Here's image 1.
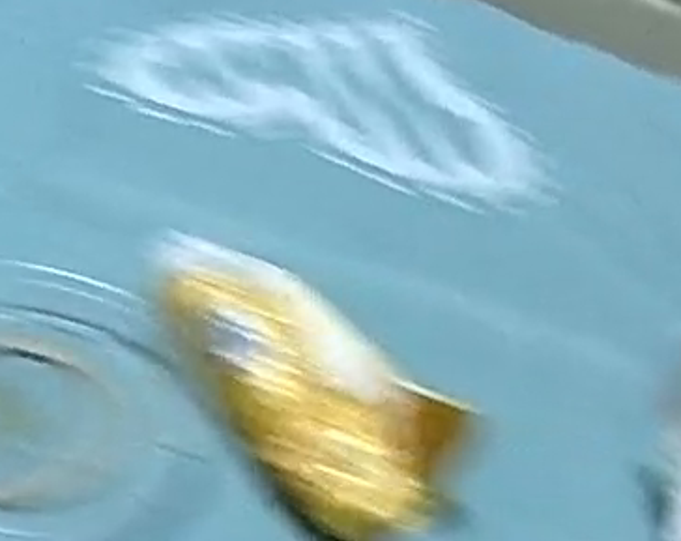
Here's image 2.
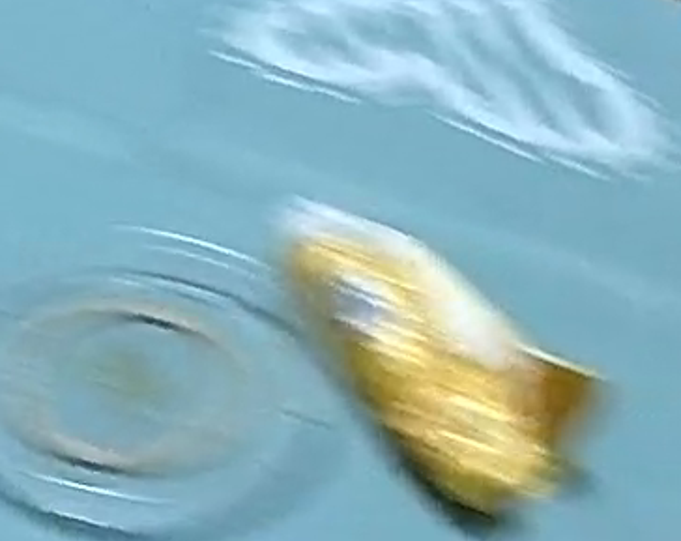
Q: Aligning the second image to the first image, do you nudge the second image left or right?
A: Left.
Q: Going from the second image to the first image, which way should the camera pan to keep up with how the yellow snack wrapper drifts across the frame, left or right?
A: Left.
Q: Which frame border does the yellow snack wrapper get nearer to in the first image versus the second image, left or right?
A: Left.
